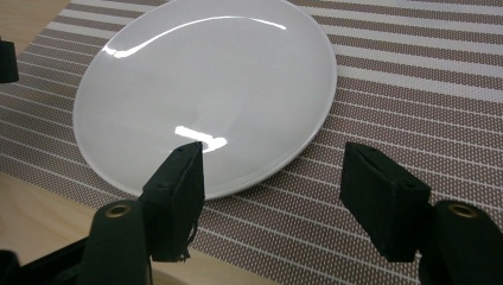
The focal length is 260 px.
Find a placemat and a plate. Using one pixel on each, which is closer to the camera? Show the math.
Placemat: at (418, 106), depth: about 17.9 cm
Plate: at (214, 74), depth: about 21.4 cm
Compare the depths: 17.9 < 21.4
Answer: placemat
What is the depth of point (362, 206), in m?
0.086
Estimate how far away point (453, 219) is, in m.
0.063
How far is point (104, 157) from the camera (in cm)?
17.6
